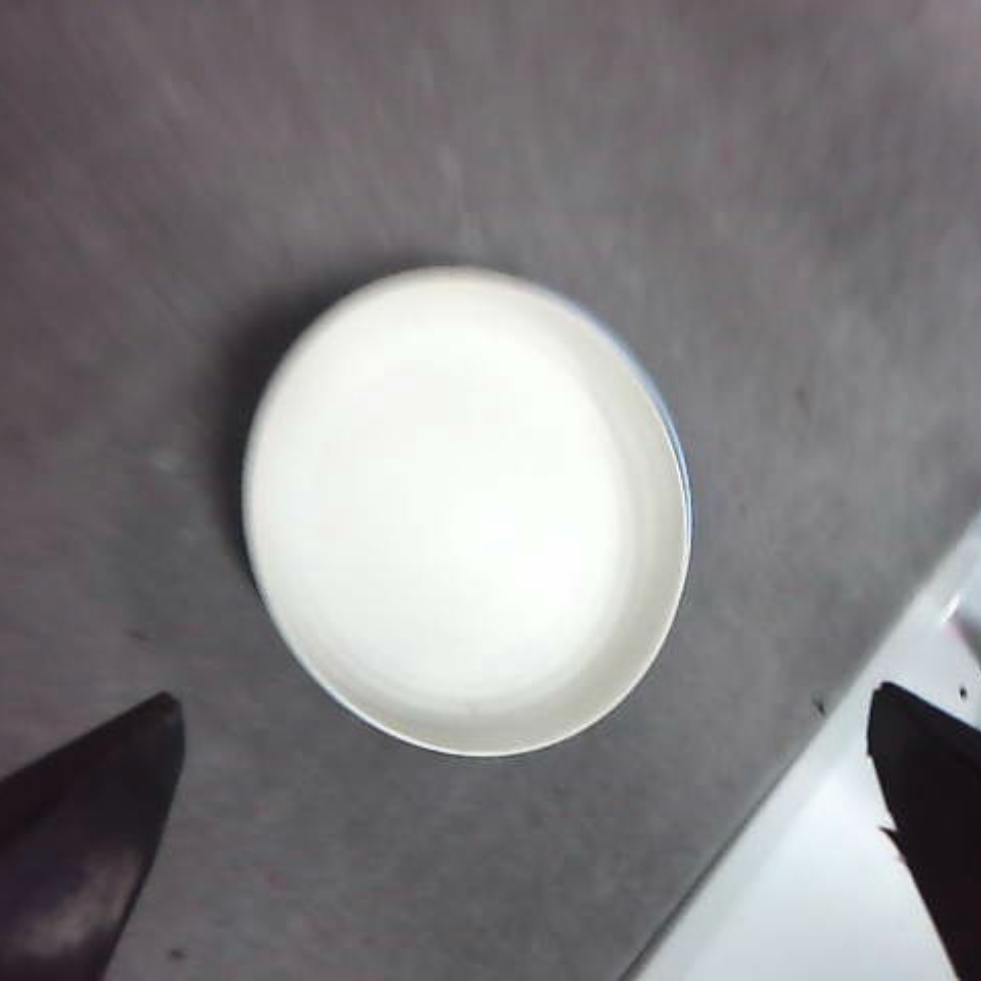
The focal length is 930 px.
Give your best guess for how wide the white plate @ (466,509) is. A rough figure will do.
20 cm
camera to the white plate @ (466,509) distance pls
A rough figure will do.
41 cm
